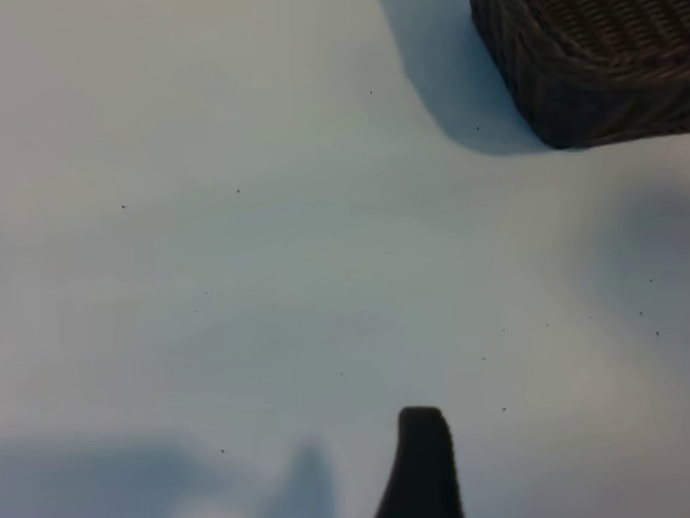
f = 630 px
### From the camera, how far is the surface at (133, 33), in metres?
0.113 m

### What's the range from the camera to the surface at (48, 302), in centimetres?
9.6 cm

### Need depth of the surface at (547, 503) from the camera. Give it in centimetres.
8.4 cm

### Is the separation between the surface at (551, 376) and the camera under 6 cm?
nope

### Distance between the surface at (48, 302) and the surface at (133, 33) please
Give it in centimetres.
5.1 cm

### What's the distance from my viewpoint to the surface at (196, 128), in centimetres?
10.5 cm

